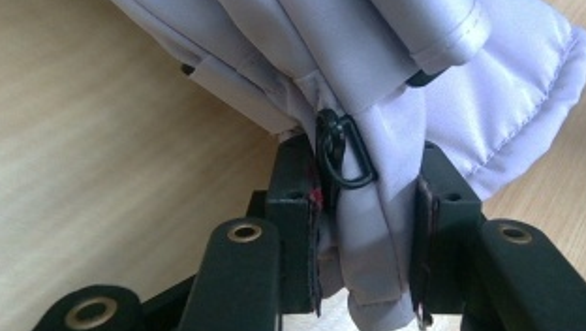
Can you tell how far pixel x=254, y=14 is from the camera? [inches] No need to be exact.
Somewhere near 3 in.
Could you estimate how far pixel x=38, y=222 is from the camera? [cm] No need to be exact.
The depth is 13 cm.
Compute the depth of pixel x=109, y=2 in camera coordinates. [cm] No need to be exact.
I'd say 17 cm.
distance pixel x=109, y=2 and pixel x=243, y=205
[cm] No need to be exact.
My estimate is 10 cm.
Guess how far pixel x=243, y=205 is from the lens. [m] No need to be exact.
It's roughly 0.15 m from the lens.
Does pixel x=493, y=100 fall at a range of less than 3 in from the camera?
No.
